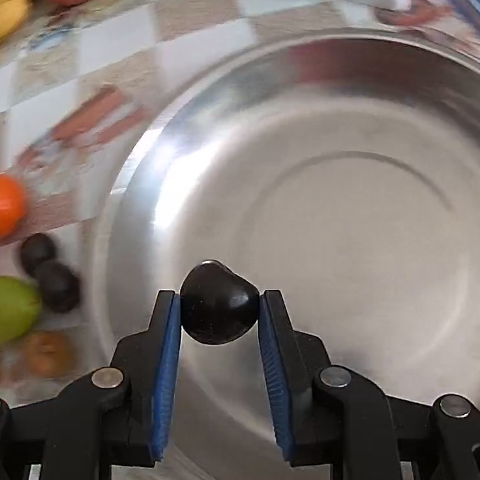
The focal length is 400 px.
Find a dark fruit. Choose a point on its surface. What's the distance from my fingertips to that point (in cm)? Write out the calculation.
Where the fingertips would meet: pixel (217, 310), depth ≈ 12.9 cm
Dark fruit: pixel (218, 311), depth ≈ 11.9 cm
Ahead = object depth - fingertip depth = 11.9 - 12.9 = -1.0 cm
Right of the fingertips ≈ 0.0 cm
Down from the fingertips ≈ -0.3 cm
Distance = sqrt(ahead^2 + right^2 + down^2) = sqrt((-1.0)^2 + 0.0^2 + (-0.3)^2) = 1.0 cm
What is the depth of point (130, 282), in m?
0.177
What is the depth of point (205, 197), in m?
0.206
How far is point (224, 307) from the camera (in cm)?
11.9
